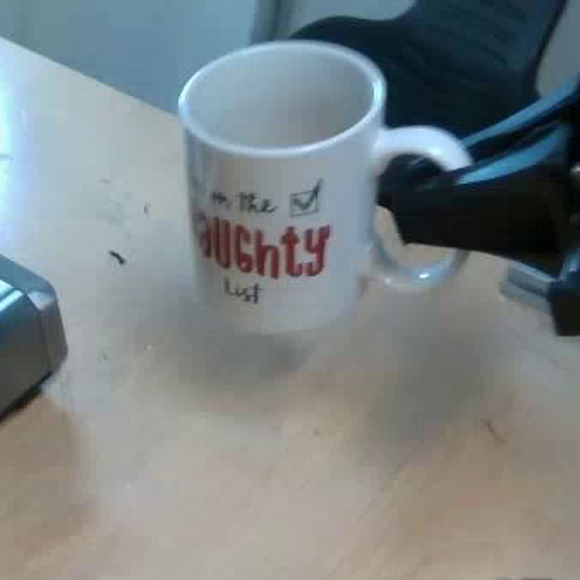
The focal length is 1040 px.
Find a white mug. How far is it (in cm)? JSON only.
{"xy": [278, 191], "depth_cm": 40.3}
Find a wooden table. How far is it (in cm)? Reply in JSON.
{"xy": [227, 551], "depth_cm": 46.5}
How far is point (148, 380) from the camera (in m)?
0.538
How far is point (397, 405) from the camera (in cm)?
54.6
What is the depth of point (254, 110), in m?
0.460
